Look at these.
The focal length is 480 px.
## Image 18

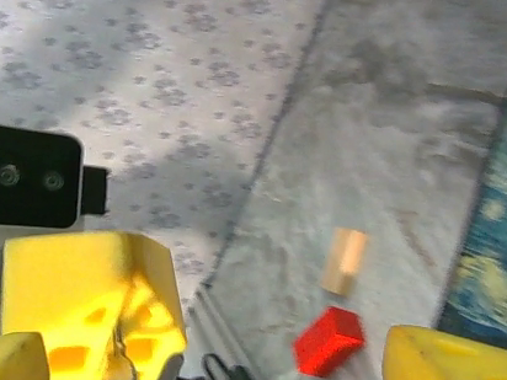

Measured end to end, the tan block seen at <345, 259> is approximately 60 millimetres.
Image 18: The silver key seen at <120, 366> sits 123 millimetres from the camera.
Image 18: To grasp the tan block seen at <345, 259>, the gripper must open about 33 millimetres.
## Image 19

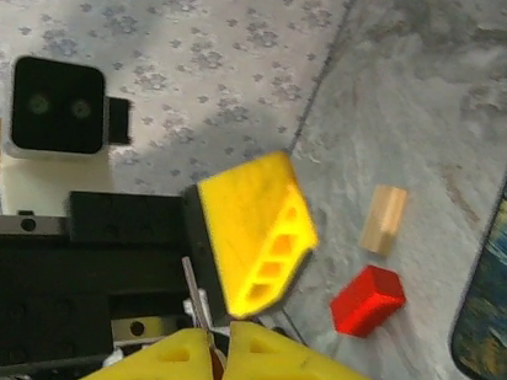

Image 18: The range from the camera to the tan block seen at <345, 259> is 433 millimetres.
